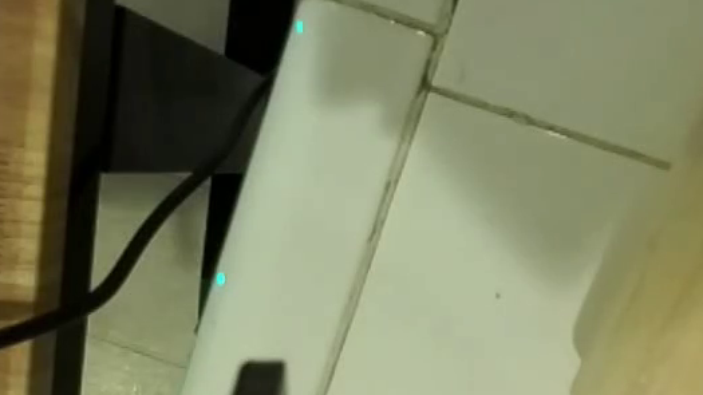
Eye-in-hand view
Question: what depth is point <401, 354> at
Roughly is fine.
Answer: 28 cm.

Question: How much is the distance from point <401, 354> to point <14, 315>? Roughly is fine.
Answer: 23 cm.

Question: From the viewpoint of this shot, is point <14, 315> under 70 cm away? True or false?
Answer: True.

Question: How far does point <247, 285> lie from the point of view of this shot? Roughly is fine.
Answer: 28 cm.

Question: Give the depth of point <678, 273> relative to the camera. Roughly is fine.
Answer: 22 cm.

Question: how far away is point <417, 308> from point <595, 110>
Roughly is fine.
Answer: 7 cm.

